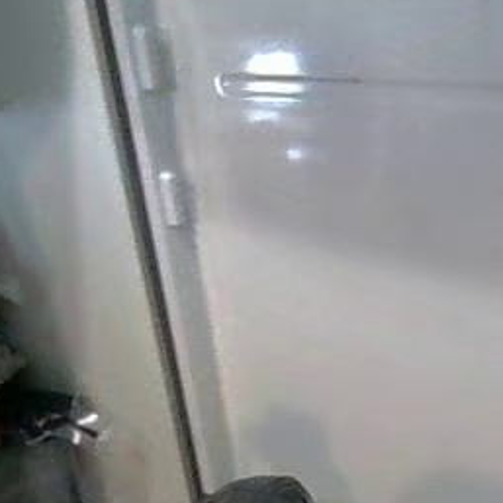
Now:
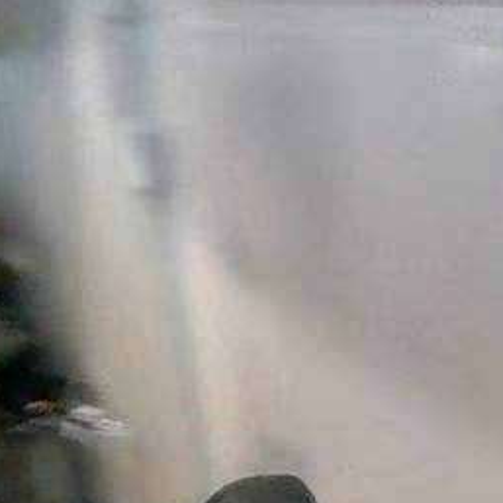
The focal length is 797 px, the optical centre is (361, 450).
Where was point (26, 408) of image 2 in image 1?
[37, 422]
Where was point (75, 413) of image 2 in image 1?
[78, 424]
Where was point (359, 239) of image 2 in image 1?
[368, 258]
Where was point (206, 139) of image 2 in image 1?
[224, 184]
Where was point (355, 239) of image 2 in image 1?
[365, 258]
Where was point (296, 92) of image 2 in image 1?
[313, 150]
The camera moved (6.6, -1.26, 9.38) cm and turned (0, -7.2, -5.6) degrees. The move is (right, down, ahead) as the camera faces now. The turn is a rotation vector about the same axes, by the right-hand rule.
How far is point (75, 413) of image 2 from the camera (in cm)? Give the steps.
In image 1: (78, 424)
Lens distortion: small
Corrected for the turn = (78, 424) rotated by (0, 7.2, 5.6) degrees = (190, 403)
Parallax in x = 190 − 75 = 115 px
Pixels from centre = 190 − 361 = -171 px
Depth = (focal length × move right − pixels from centre × move ahead) ÷ parallax = (797 × 6.6 − (-171) × 9.38) ÷ 115 = (5260.2 − (-1603.98)) ÷ 115 = 6864.18 ÷ 115 = 59.7 cm
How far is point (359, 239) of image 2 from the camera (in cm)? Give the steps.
In image 1: (368, 258)
Lens distortion: small
Corrected for the turn = (368, 258) rotated by (0, 7.2, 5.6) degrees = (488, 263)
Parallax in x = 488 − 359 = 129 px
Pixels from centre = 488 − 361 = 127 px
Depth = (focal length × move right − pixels from centre × move ahead) ÷ parallax = (797 × 6.6 − 127 × 9.38) ÷ 129 = (5260.2 − 1191.26) ÷ 129 = 4068.94 ÷ 129 = 31.5 cm
